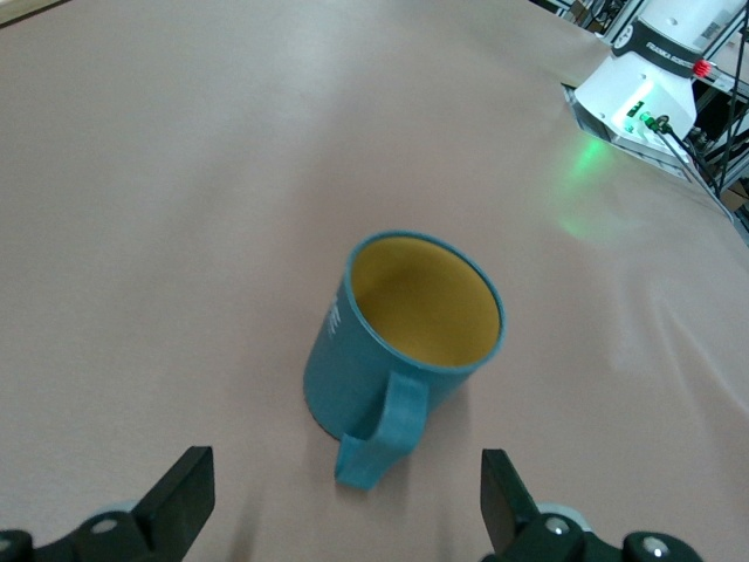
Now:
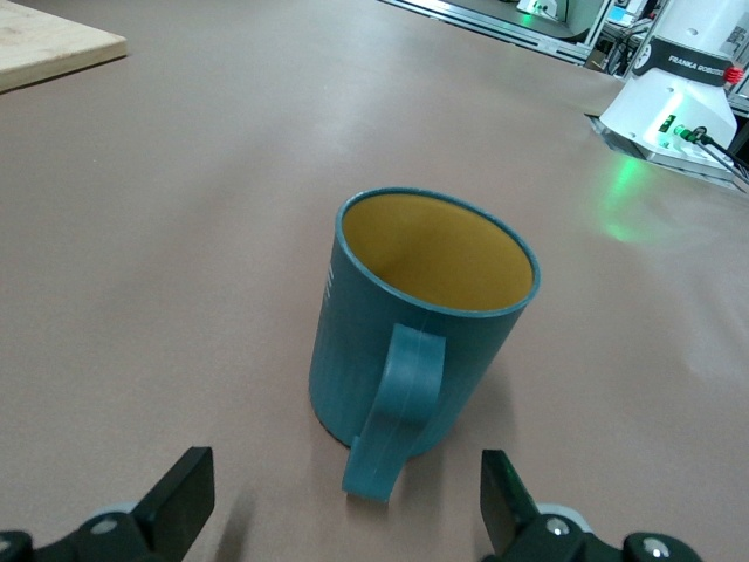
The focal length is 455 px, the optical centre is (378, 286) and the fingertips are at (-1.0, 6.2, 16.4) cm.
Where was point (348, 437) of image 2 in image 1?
[338, 433]
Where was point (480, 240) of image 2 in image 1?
[459, 279]
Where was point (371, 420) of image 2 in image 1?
[370, 446]
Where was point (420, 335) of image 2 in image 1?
[410, 381]
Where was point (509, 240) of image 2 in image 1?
[483, 285]
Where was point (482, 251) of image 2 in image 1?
[460, 288]
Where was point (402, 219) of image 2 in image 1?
[395, 256]
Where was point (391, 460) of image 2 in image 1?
[379, 466]
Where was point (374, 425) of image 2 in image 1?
[372, 449]
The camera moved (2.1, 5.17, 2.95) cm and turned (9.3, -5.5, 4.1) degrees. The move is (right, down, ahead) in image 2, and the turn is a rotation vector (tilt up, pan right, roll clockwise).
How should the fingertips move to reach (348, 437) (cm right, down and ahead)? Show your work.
Same point in image 1: (338, 433)
Lens distortion: small
Corrected for the turn = (338, 433) rotated by (-9.3, 5.5, -4.1) degrees = (395, 520)
Shift in y = 520 - 437 = 83 px
Pixels from centre = 520 - 286 = 234 px
Depth = (focal length * move down - pixels from centre * move ahead) / shift = (455 * 5.17 - 234 * 2.95) / 83 = (2352.35 - 690.3) / 83 = 1662.05 / 83 = 20.0 cm
Right of the camera = (x - centre x) * depth / focal length = (348 - 378) * 20.0 / 455 = -1.3 cm
Down from the camera = (y - centre y) * depth / focal length = (437 - 286) * 20.0 / 455 = 6.6 cm
Offset = (right, down, depth) - fingertips = (-1.3, 6.6, 20.0) - (-1.0, 6.2, 16.4) = (-0.3, 0.4, 3.6) cm
Between the fingers? no
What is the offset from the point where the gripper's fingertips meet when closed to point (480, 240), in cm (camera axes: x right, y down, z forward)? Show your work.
Same point in image 1: (459, 279)
Lens distortion: small
Corrected for the turn = (459, 279) rotated by (-9.3, 5.5, -4.1) degrees = (508, 346)
Shift in y = 346 - 240 = 106 px
Pixels from centre = 346 - 286 = 60 px
Depth = (focal length * move down - pixels from centre * move ahead) / shift = (455 * 5.17 - 60 * 2.95) / 106 = (2352.35 - 177) / 106 = 2175.35 / 106 = 20.5 cm
Right of the camera = (x - centre x) * depth / focal length = (480 - 378) * 20.5 / 455 = 4.6 cm
Down from the camera = (y - centre y) * depth / focal length = (240 - 286) * 20.5 / 455 = -2.1 cm
Offset = (right, down, depth) - fingertips = (4.6, -2.1, 20.5) - (-1.0, 6.2, 16.4) = (5.6, -8.3, 4.1) cm
Between the fingers? no
